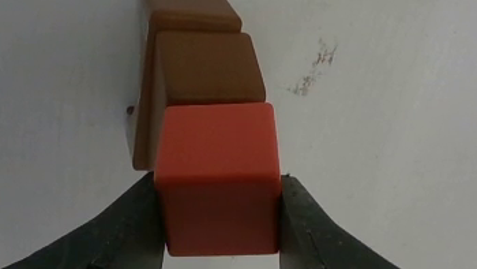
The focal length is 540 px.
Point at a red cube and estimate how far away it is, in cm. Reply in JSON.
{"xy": [217, 168], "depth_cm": 12.5}
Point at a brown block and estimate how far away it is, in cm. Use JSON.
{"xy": [171, 7], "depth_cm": 16.6}
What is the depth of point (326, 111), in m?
0.237
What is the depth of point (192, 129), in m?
0.136
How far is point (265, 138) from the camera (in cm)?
13.3
